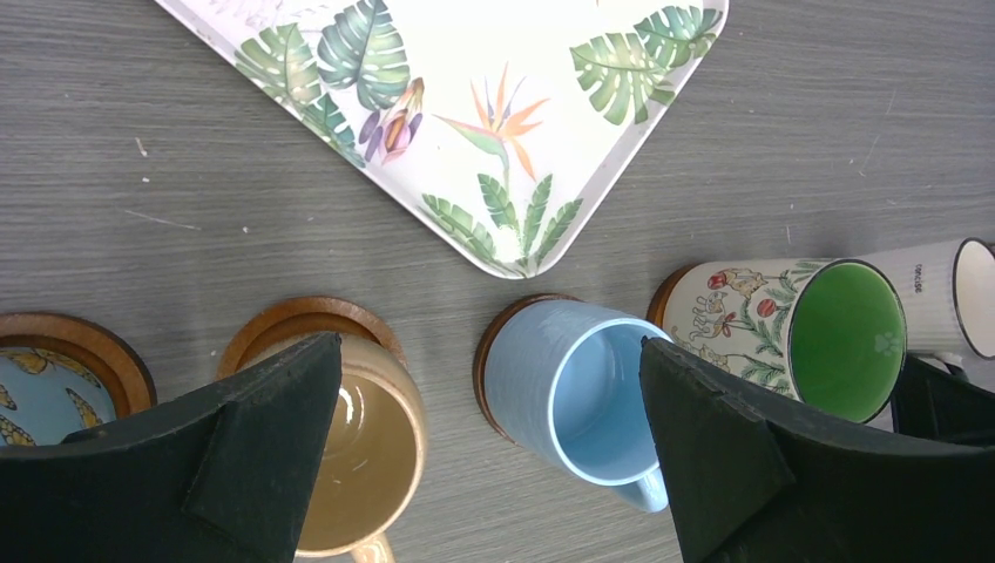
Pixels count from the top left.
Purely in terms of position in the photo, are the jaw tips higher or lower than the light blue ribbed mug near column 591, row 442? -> higher
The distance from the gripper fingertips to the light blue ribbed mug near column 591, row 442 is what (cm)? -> 20.4
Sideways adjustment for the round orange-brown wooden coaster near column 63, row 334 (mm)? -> 217 left
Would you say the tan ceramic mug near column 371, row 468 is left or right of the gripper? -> left
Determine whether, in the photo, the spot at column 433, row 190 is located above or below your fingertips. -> above
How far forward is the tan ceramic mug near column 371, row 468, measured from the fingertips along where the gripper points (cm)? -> 1.1
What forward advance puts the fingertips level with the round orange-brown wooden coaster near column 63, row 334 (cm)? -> 6.2
